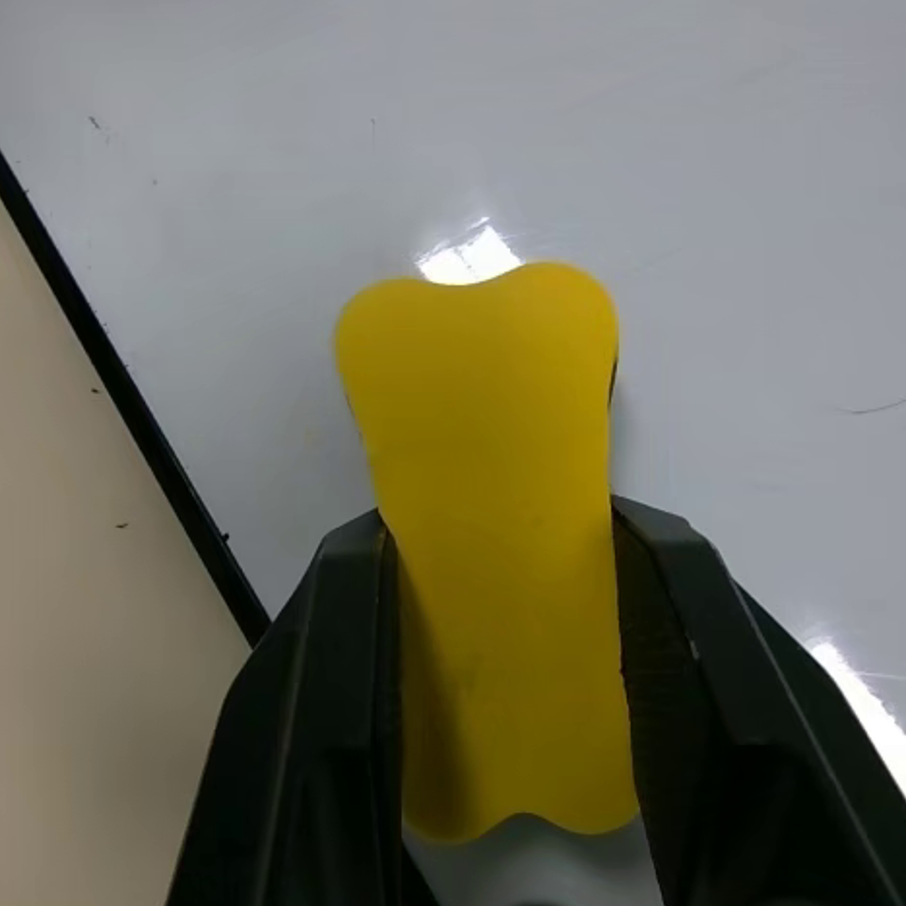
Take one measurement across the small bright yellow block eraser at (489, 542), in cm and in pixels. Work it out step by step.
True size ≈ 6.4 cm
Opposite edges: (472, 286), (508, 816)
Size in pixels = √((508 - 472)² + (816 - 286)²) = 531 px
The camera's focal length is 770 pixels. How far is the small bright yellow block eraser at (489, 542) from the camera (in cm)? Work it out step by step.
Depth = focal length × true size / size in pixels = 770 × 6.4 / 531 = 9.3 cm
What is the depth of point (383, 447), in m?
0.094
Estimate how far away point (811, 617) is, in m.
0.107
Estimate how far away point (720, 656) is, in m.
0.066
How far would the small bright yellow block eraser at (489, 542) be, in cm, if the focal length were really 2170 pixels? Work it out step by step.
Depth = focal length × true size / size in pixels = 2170 × 6.4 / 531 = 26.2 cm
